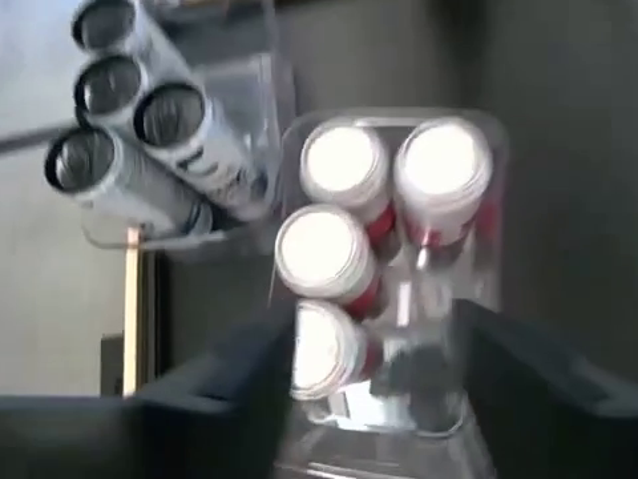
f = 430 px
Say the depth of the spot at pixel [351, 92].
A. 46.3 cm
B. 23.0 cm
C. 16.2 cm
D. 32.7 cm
A
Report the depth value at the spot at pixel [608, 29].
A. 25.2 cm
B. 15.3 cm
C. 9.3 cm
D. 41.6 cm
D
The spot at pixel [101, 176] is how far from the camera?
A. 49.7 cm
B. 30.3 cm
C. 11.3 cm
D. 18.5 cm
B
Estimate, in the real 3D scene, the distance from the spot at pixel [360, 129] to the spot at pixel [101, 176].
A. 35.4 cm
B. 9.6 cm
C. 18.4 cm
C
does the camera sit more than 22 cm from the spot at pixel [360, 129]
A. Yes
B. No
A
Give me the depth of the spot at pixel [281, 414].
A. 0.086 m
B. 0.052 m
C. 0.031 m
A
